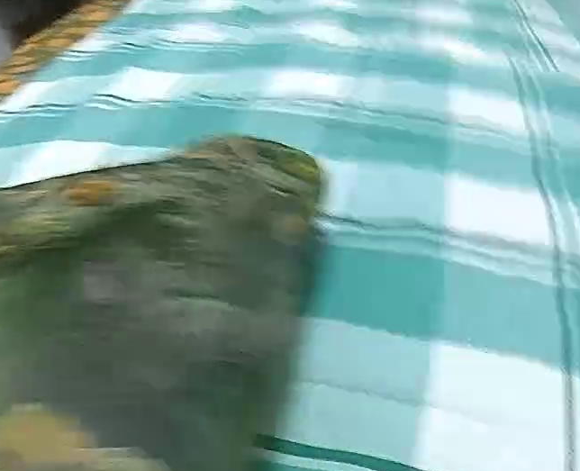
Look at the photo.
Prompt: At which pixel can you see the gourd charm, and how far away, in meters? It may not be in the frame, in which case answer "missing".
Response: missing

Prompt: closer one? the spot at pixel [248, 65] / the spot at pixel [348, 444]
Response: The spot at pixel [348, 444].

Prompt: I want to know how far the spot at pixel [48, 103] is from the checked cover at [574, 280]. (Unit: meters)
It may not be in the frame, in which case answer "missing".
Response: 0.548 m.

